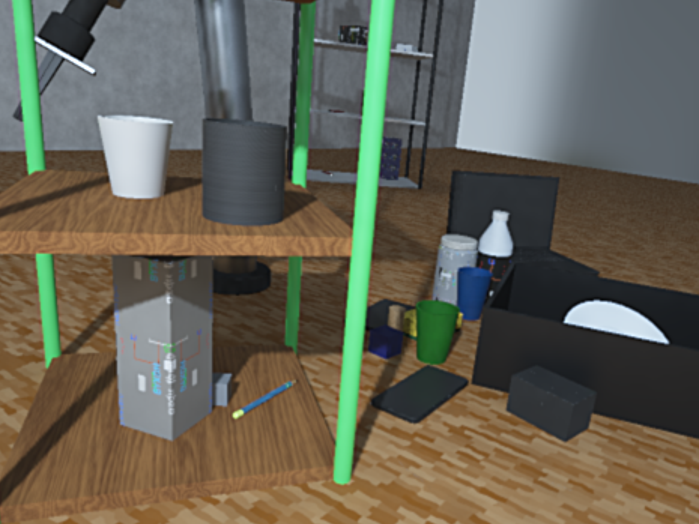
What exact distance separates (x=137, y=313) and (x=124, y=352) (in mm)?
51

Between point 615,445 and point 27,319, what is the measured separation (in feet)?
2.885

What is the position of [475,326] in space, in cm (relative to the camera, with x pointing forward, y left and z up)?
(105.3, -23.5, -12.0)

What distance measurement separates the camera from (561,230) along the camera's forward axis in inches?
80.47

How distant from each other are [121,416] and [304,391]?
213mm

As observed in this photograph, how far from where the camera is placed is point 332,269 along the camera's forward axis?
1.337 metres

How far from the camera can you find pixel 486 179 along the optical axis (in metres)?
1.572

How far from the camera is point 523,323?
776mm

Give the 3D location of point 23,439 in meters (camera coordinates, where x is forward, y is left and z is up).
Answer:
(0.610, 0.328, -0.180)

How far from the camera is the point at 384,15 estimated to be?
472 mm

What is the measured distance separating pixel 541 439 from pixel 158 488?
442mm

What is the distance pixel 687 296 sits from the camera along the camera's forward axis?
94.6 cm

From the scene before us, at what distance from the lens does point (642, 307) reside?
979 millimetres

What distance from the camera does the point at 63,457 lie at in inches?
23.02
